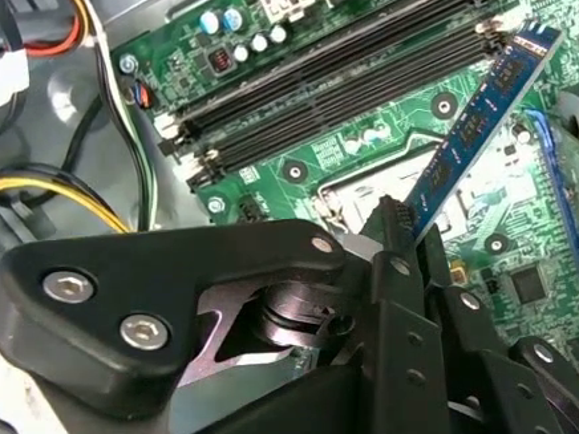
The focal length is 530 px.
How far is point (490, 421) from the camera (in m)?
0.091
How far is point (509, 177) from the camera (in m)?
0.250
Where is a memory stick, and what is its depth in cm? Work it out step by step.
Pixel: (484, 113)
Opposite edges: (414, 209), (545, 26)
Apparent span = sqrt((545 - 414)^2 + (209 - 26)^2) = 225 px
Real span: about 6.1 cm
Depth = focal length * real span / apparent span = 530 * 6.1 / 225 = 14.4 cm
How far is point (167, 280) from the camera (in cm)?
8.4
